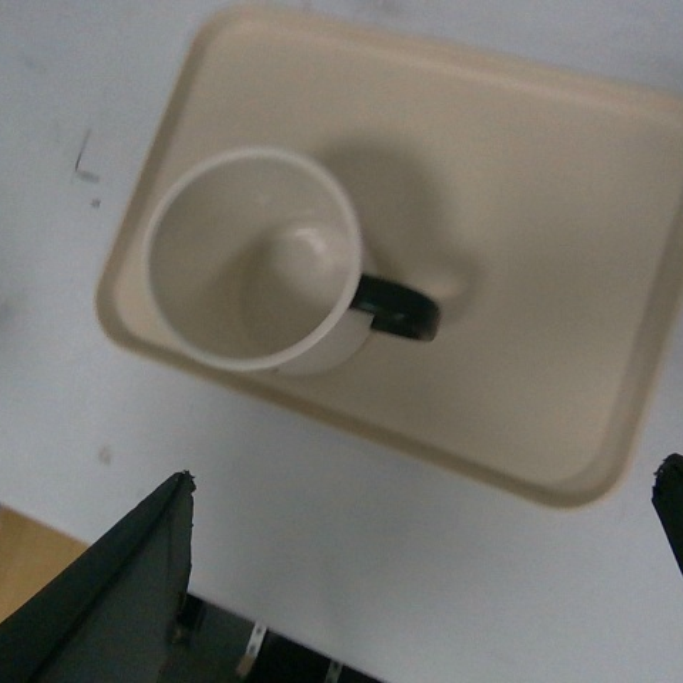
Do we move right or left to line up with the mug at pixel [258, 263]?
Left.
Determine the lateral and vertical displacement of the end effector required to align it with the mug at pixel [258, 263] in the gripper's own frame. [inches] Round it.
Left 3 inches; down 2 inches.
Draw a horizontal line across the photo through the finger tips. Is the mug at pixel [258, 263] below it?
No.
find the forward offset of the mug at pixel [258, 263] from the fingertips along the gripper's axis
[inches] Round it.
About 9 inches.
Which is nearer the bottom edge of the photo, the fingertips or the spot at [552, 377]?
The fingertips.
